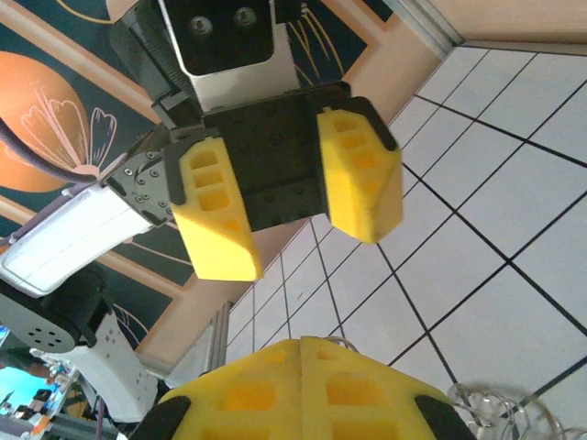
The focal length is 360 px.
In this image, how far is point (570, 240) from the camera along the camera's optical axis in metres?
0.285

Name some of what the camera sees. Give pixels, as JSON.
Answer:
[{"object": "beaded keyring", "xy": [494, 403]}]

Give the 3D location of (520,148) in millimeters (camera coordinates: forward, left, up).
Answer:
(379, -240, 80)

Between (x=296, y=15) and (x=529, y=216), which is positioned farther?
(x=529, y=216)

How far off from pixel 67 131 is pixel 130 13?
56.8 cm

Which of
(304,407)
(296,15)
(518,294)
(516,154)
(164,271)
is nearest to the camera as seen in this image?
(304,407)

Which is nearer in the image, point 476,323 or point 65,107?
point 476,323

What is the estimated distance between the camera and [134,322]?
0.903 meters

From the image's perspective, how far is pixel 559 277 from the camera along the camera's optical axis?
0.912ft

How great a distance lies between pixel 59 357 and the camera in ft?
1.372

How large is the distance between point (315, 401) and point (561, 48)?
51.1cm

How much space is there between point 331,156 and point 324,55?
58.0cm

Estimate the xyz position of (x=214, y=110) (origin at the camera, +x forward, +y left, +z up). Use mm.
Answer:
(177, 39, 55)

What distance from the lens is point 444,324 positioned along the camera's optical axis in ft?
1.123

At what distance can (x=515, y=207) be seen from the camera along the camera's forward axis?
1.130 feet

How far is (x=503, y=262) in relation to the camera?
1.064ft

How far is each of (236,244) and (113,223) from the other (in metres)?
0.224

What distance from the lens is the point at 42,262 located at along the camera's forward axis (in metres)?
0.336
